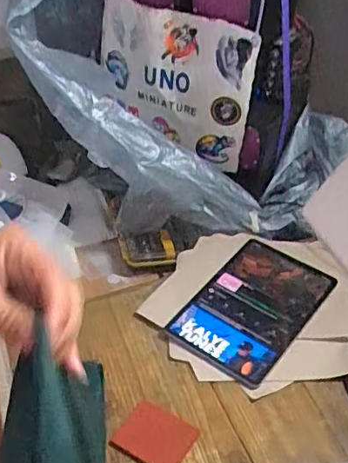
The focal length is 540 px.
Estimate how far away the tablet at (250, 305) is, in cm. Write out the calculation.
Opposite edges: (287, 254), (205, 362)
True size ≈ 20.5 cm
Size in the image = √((287 − 205)² + (362 − 254)²) = 136 px
Distance from the camera = focal length × true size / size in the image = 540 × 20.5 / 136 = 81.4 cm
